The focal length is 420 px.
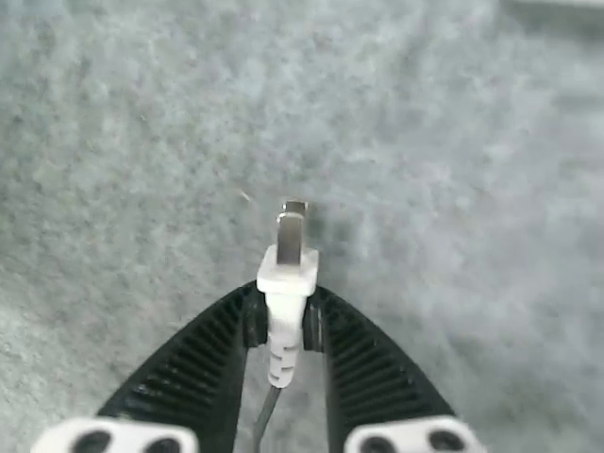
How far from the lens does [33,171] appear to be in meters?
0.142

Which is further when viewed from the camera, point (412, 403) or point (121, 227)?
point (121, 227)

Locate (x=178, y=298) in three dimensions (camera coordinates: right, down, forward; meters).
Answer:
(-0.045, 0.025, 0.146)

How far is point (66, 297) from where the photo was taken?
0.161m

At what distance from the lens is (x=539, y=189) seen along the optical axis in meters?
0.102

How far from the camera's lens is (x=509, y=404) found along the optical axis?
0.418ft

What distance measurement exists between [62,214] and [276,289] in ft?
0.280

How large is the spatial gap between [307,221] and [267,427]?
8.8 cm

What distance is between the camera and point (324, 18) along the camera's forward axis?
0.101m

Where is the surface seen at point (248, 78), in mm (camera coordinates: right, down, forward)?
(-16, -39, 111)

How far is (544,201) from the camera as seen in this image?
103mm

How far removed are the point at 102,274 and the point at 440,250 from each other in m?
0.115

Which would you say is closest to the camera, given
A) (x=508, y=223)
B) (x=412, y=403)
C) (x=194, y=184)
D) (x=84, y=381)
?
(x=412, y=403)

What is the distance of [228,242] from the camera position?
13.2 cm

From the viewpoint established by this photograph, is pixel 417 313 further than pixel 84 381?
No

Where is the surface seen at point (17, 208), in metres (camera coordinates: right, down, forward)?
(-0.103, -0.007, 0.150)

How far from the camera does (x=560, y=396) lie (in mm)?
122

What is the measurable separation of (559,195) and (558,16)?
3.9cm

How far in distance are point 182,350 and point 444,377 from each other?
0.079 metres

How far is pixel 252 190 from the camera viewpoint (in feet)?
0.404

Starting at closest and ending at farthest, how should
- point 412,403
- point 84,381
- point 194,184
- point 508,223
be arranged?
point 412,403
point 508,223
point 194,184
point 84,381

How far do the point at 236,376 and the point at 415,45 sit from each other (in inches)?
3.40
